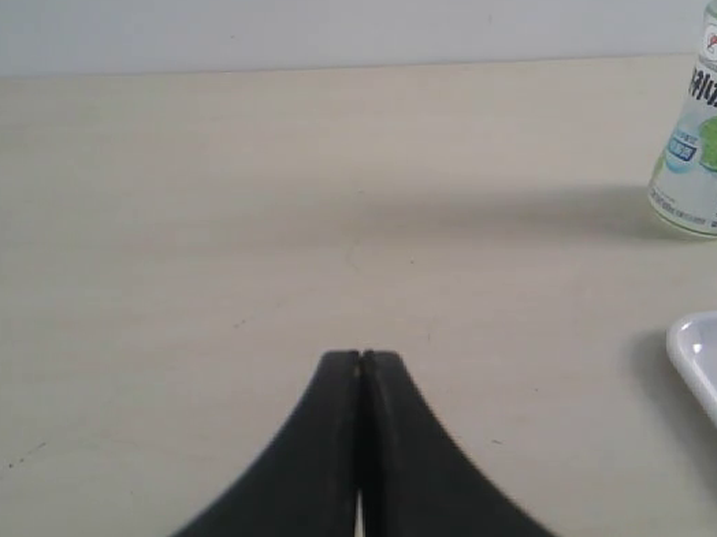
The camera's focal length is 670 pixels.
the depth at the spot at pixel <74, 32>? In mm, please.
608 mm
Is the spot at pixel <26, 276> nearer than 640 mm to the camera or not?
Yep
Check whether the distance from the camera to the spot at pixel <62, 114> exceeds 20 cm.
Yep
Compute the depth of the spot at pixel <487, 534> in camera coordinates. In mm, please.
68 mm
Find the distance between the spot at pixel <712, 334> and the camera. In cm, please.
36.6 cm
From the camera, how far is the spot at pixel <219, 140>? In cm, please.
54.2 cm
